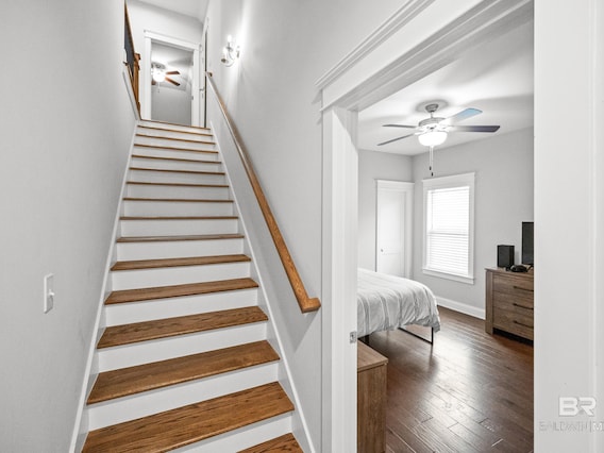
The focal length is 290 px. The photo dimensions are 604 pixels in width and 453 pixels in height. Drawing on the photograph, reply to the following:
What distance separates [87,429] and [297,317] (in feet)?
3.73

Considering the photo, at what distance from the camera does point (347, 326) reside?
1.32m

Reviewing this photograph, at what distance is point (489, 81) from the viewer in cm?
254

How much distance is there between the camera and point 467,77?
246cm

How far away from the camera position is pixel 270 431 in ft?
5.22

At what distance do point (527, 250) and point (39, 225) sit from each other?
462 centimetres

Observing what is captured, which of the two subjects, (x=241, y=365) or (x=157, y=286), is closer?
(x=241, y=365)

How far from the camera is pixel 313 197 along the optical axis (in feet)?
4.74

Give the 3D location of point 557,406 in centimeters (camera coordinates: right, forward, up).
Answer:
(51, 56, -36)

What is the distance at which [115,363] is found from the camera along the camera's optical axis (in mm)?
1634

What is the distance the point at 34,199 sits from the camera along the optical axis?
935 millimetres

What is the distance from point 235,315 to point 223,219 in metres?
1.06

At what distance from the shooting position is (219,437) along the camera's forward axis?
1.45 metres

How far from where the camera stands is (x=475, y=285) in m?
4.49

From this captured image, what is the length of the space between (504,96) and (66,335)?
3.83 meters

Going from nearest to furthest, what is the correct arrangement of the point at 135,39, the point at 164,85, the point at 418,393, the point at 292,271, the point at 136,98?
the point at 292,271, the point at 418,393, the point at 136,98, the point at 135,39, the point at 164,85

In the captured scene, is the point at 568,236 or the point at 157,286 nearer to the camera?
the point at 568,236

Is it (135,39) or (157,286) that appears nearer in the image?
(157,286)

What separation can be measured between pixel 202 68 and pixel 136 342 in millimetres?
5315

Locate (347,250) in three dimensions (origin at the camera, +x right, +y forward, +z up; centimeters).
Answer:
(20, 129, -11)

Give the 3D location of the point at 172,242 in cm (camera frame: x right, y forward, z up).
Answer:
(-106, 235, -14)

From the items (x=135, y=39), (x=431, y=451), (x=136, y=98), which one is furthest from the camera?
(x=135, y=39)

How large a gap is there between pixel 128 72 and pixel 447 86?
10.6 ft
